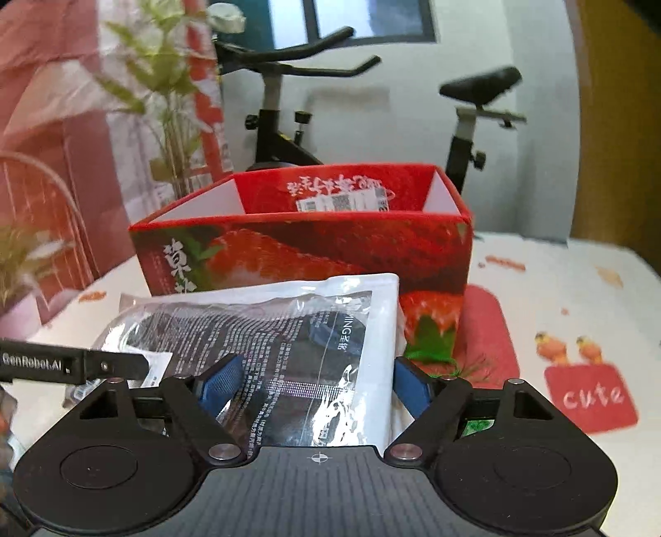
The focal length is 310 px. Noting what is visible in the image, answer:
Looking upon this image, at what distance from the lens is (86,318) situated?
36.6 centimetres

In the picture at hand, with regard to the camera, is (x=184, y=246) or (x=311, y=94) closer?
(x=184, y=246)

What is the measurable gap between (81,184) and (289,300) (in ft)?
1.670

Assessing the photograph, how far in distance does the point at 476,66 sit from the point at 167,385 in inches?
47.80

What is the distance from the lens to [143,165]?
54.6cm

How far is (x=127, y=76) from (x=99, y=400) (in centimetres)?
68.7

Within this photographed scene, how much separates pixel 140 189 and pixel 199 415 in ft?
2.102

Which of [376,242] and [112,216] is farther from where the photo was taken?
[112,216]

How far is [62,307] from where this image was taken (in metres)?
0.398

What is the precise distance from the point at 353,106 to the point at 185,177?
0.695 meters

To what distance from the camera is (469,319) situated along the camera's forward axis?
28.6 centimetres

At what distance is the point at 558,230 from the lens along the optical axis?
563 mm

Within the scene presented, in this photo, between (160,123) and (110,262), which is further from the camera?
(160,123)

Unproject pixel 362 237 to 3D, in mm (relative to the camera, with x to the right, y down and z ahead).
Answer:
(31, -35, 205)

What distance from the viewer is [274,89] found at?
2.599 feet

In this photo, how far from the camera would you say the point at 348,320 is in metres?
0.155

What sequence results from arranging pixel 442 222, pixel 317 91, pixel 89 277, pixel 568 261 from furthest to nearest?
pixel 317 91, pixel 89 277, pixel 568 261, pixel 442 222

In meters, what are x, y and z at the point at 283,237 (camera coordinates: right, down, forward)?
(-0.024, -0.038, 0.221)

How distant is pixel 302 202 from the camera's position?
0.434m

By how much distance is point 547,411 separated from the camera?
0.200 ft

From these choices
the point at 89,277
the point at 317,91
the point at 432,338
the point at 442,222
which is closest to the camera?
the point at 442,222

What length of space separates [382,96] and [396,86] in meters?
0.065

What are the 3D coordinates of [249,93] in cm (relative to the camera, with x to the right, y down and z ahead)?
(-28.0, -80.7, 106.7)
